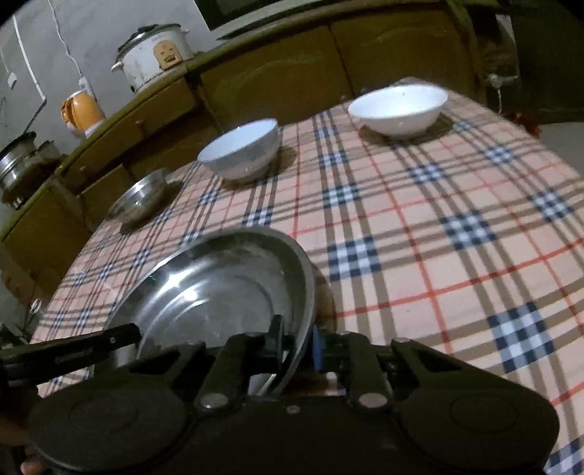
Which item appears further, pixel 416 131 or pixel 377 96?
pixel 377 96

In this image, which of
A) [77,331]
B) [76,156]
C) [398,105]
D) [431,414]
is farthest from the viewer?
[76,156]

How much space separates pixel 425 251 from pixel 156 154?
84.4 centimetres

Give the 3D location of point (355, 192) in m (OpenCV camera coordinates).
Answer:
(0.066, -0.068, 0.279)

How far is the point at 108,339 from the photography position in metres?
0.17

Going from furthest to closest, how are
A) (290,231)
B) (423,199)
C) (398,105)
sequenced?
(398,105) → (290,231) → (423,199)

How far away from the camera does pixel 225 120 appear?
673mm

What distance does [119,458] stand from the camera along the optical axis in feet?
0.10

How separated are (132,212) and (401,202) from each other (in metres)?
0.43

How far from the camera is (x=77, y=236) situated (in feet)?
3.03

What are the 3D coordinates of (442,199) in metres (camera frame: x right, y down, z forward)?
(0.138, -0.052, 0.220)

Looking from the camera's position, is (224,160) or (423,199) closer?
(423,199)

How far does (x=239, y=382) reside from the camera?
6.3cm

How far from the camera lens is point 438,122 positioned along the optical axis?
32.9 cm

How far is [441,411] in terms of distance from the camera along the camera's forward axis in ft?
0.15

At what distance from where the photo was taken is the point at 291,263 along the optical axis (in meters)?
0.18

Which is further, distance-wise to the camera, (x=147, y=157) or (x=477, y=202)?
(x=147, y=157)

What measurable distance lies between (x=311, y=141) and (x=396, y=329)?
1.161ft

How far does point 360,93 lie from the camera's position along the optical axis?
59.6 cm

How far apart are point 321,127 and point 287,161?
0.12 m

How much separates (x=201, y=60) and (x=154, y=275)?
624mm

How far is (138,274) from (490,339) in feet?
1.29

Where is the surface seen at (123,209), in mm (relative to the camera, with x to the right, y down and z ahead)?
(-360, -99, 489)
